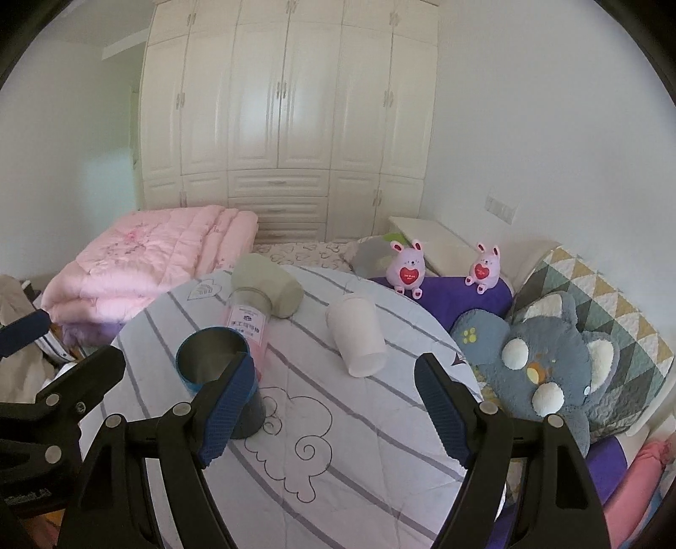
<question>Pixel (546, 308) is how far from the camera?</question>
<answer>58.3 centimetres</answer>
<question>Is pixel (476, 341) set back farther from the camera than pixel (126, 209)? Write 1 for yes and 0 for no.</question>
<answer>0</answer>
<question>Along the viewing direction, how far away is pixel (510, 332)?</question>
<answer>66.1 centimetres</answer>
